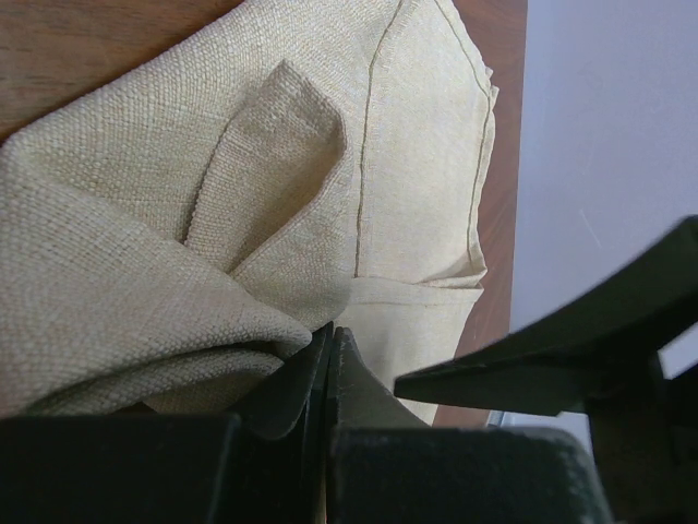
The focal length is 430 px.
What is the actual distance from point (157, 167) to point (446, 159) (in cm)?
20.3

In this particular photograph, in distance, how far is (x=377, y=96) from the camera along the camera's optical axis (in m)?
0.18

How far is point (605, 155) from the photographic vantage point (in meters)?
0.56

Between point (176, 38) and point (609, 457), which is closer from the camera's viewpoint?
point (176, 38)

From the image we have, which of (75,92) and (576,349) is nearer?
(75,92)

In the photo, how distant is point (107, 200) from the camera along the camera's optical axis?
0.276 ft

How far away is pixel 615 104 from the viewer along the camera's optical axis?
53.1 centimetres

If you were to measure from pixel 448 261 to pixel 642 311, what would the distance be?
171mm

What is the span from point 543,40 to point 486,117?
304mm

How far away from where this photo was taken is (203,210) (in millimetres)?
104

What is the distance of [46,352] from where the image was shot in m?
0.06

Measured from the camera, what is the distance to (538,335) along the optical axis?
13.8 cm

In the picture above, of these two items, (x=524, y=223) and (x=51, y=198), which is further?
(x=524, y=223)

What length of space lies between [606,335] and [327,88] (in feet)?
0.39

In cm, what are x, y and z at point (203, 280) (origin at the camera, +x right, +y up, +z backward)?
(-3.3, -0.3, -9.1)

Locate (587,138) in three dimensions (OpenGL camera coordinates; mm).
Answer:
(307, 169, -559)

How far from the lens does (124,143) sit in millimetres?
85
